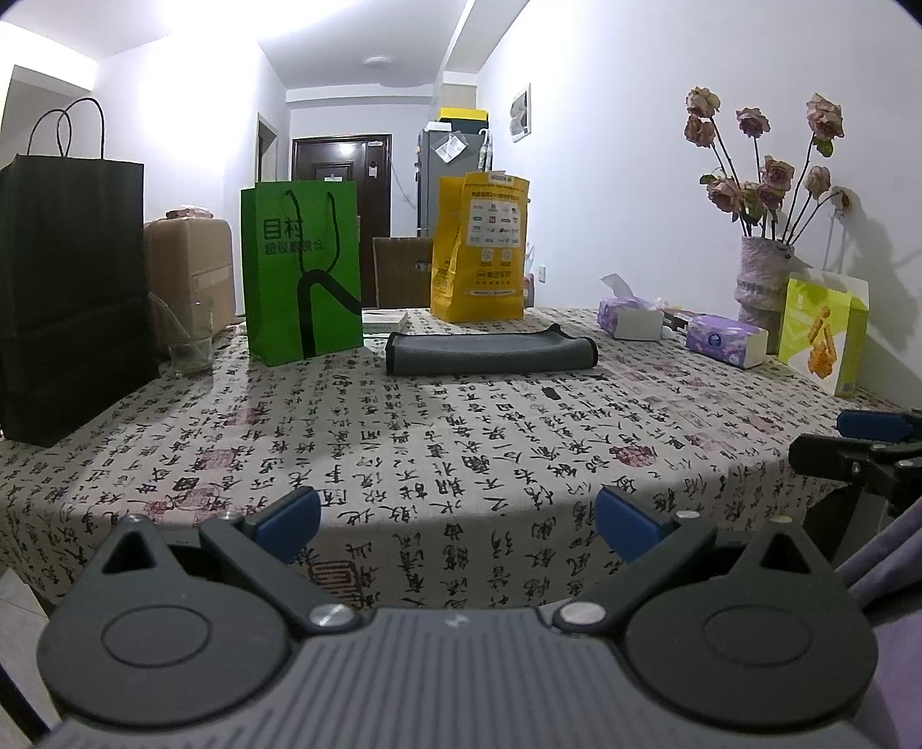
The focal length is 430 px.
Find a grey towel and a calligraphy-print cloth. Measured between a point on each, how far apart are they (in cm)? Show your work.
Grey towel: at (490, 355), depth: about 57.6 cm
Calligraphy-print cloth: at (461, 438), depth: about 40.0 cm
Gap across the image: about 9.8 cm
Depth gap = 57.6 - 40.0 = 17.6 cm
Distance = sqrt(gap across the image^2 + depth gap^2) = sqrt(9.8^2 + 17.6^2) = 20.1 cm
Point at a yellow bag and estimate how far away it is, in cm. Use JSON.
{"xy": [482, 248], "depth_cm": 82.8}
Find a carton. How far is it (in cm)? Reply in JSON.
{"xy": [822, 332], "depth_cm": 54.6}
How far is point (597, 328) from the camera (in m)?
0.881
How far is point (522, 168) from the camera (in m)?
2.514
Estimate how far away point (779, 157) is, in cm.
70.2
